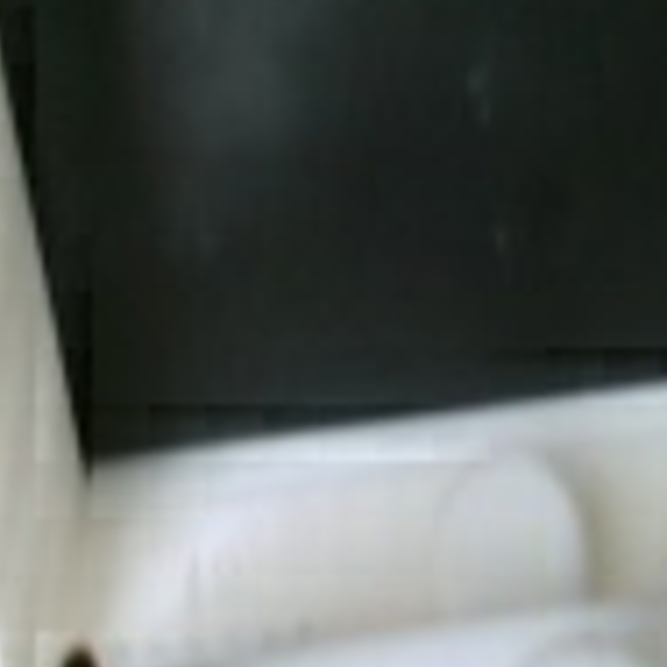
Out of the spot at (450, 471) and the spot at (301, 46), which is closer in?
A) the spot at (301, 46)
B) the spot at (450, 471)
A)
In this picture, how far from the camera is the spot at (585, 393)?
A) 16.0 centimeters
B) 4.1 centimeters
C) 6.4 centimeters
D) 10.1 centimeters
A)
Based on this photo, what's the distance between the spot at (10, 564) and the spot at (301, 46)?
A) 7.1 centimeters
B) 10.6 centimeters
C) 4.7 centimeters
C)
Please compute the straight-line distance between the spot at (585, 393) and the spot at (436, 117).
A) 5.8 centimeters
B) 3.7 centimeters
B)
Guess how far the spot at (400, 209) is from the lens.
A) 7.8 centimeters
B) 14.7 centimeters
B)
